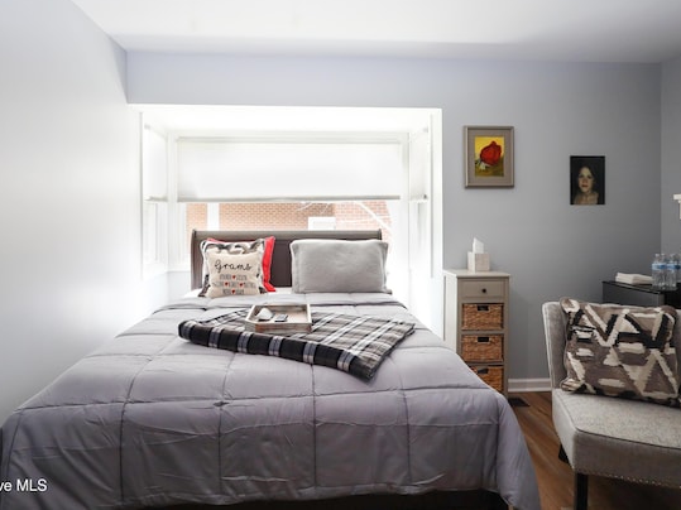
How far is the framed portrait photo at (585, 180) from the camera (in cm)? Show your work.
Edge pixels: (587, 155), (587, 205)
True size ≈ 37.8 cm
Size in the image = 205 - 155 = 50 px
Focal length ≈ 470 px
Depth = focal length * true size / size in the image = 470 * 37.8 / 50 = 355.3 cm
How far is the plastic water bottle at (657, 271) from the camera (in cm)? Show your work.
Edge pixels: (658, 253), (658, 288)
True size ≈ 23.3 cm
Size in the image = 288 - 253 = 35 px
Depth = focal length * true size / size in the image = 470 * 23.3 / 35 = 312.9 cm
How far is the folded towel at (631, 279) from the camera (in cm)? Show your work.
Edge pixels: (614, 278), (653, 280)
True size ≈ 26.5 cm
Size in the image = sqrt((653 - 614)^2 + (280 - 278)^2) = 39 px
Depth = focal length * true size / size in the image = 470 * 26.5 / 39 = 319.4 cm
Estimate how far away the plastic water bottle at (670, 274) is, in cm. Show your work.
Edge pixels: (671, 254), (670, 290)
True size ≈ 23.3 cm
Size in the image = sqrt((671 - 670)^2 + (290 - 254)^2) = 36 px
Depth = focal length * true size / size in the image = 470 * 23.3 / 36 = 304.2 cm
